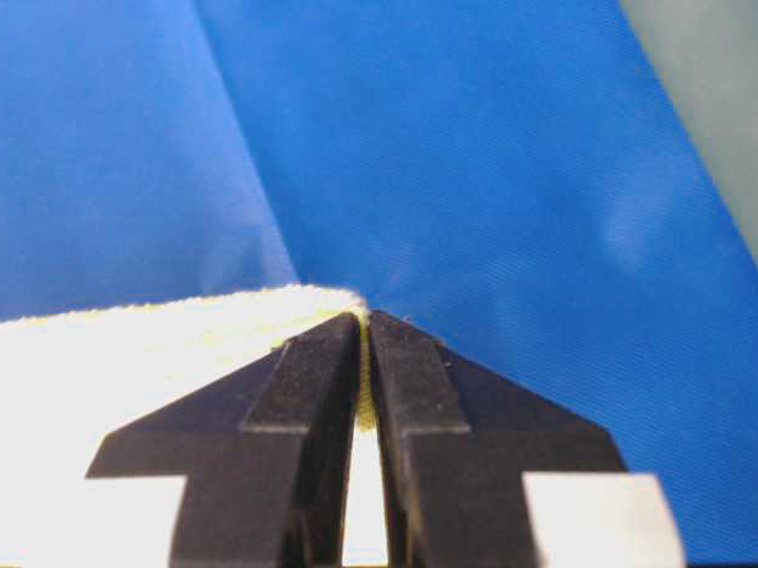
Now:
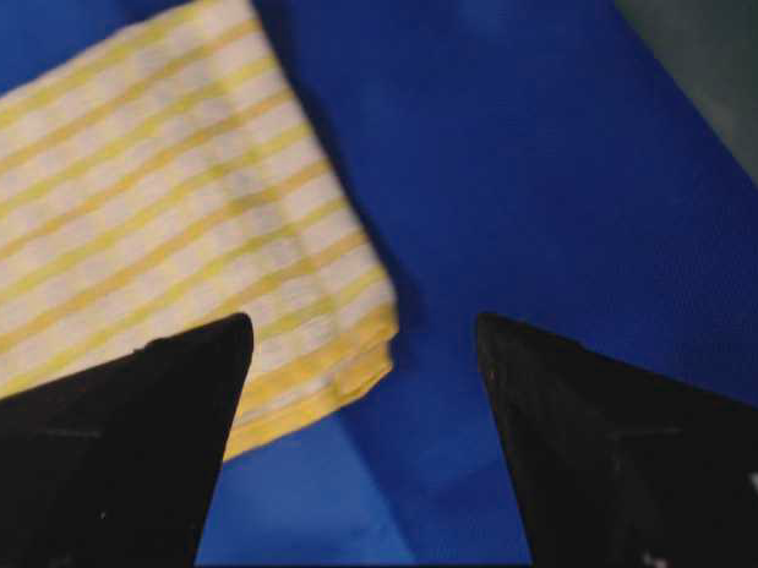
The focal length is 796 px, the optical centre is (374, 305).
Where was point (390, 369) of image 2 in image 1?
out of view
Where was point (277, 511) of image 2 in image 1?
out of view
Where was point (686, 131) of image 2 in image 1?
out of view
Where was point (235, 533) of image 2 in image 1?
out of view
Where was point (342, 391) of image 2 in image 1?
out of view
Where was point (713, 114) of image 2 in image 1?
out of view
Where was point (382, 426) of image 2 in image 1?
out of view
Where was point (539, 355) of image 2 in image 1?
on the gripper
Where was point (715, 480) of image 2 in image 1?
on the gripper
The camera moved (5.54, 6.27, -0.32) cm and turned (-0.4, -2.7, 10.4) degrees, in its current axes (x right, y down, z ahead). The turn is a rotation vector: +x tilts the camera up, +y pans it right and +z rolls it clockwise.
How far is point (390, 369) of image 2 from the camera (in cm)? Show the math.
In image 1: out of view, so can't triangulate
Depth by eye ≈ 24.2 cm
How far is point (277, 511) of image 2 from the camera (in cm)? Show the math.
In image 1: out of view, so can't triangulate
Depth by eye ≈ 23.3 cm
